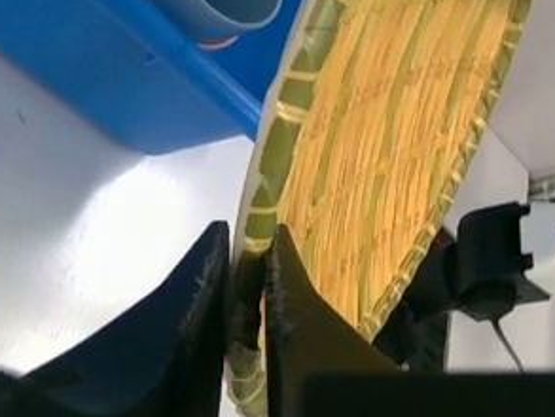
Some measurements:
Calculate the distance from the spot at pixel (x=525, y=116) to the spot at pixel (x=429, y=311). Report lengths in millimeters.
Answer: 336 mm.
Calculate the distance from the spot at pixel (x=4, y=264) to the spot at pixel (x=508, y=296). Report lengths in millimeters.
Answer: 398 mm.
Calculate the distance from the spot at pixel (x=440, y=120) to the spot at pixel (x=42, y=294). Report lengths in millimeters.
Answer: 303 mm.
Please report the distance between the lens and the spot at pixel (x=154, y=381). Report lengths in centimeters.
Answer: 7.3 cm.
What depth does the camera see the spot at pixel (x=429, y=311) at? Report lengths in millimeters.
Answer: 700 mm.
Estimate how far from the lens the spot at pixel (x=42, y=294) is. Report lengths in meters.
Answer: 0.458 m.
